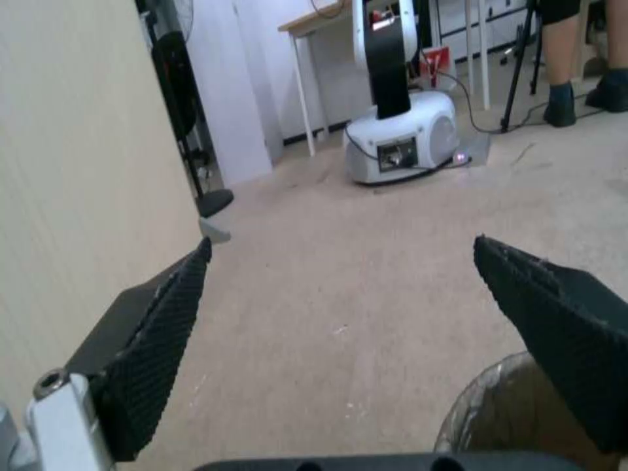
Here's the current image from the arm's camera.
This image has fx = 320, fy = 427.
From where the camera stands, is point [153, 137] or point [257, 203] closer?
Looks like point [153, 137].

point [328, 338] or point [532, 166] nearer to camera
Point [328, 338] is closest.

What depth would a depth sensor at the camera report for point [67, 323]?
Point [67, 323] sits about 820 millimeters away.

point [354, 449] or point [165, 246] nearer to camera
Point [354, 449] is closer.

